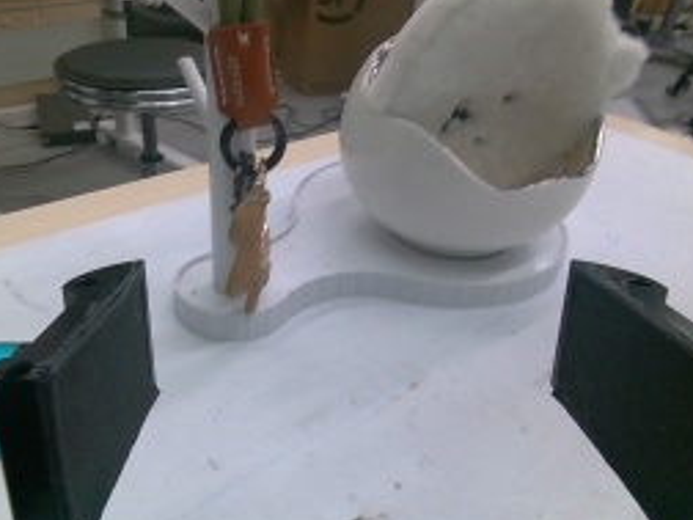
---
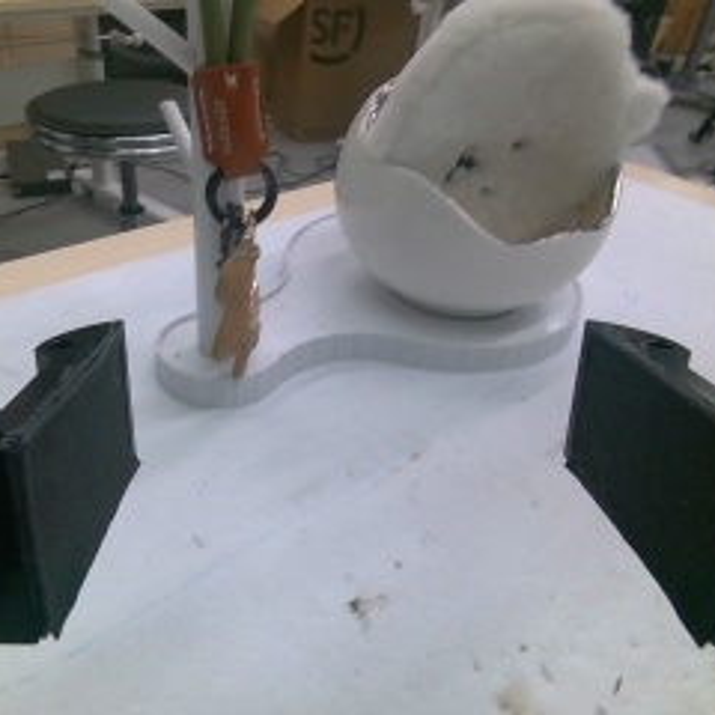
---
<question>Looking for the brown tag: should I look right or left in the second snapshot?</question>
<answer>Left</answer>
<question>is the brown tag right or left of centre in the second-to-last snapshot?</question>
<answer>Left</answer>
